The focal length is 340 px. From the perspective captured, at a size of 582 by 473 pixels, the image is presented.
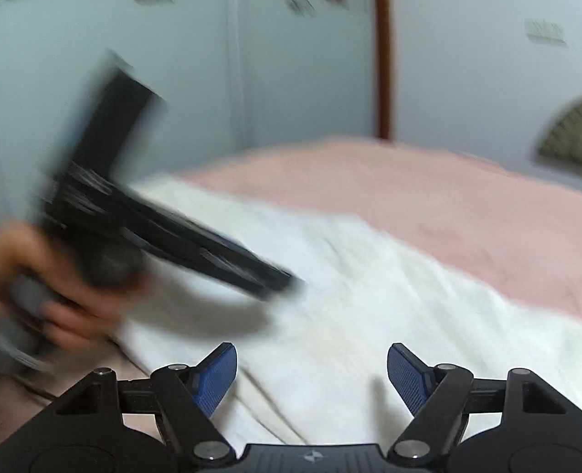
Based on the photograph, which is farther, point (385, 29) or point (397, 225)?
point (385, 29)

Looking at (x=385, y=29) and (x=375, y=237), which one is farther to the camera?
(x=385, y=29)

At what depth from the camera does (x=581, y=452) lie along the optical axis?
37 mm

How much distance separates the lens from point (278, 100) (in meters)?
1.180

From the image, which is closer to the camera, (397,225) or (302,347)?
(302,347)

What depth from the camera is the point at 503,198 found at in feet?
1.817

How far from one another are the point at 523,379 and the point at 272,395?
135 mm

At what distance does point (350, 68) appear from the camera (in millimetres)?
1438

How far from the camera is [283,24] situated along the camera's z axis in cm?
110.2

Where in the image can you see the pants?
[385, 293]

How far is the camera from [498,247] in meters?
0.384

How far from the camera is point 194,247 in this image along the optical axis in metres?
0.167

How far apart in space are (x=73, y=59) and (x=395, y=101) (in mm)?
1339

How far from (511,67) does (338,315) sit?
1.377 m

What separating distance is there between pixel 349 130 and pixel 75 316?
60.07 inches

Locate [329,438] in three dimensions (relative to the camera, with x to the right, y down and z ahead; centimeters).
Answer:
(1.8, 9.9, 14.5)

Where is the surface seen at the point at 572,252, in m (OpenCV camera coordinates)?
(0.398, 0.011, 0.363)

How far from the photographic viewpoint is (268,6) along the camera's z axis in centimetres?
102.7
